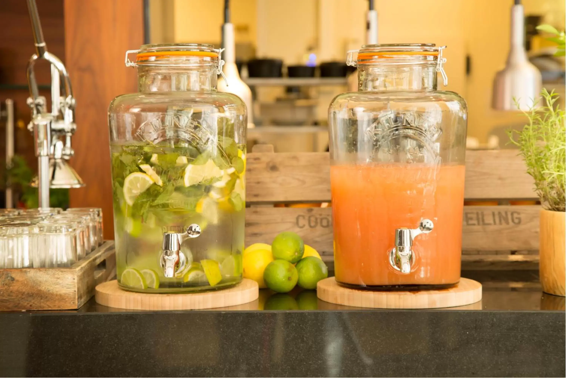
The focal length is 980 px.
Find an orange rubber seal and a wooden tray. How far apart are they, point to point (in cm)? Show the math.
Orange rubber seal: at (174, 53), depth ~ 148.1 cm
Wooden tray: at (176, 300), depth ~ 144.5 cm
Difference across the image ~ 36.8 cm
Depth difference = 148.1 - 144.5 = 3.6 cm
Straight-line distance = sqrt(difference across the image**2 + depth difference**2) = sqrt(36.8**2 + 3.6**2) = 37.0 cm
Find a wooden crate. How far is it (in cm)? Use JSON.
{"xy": [479, 229], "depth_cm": 174.3}
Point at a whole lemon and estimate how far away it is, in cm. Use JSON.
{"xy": [256, 265], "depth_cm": 160.3}
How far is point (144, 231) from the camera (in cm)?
145.9
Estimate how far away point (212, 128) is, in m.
1.46
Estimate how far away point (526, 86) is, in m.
2.00
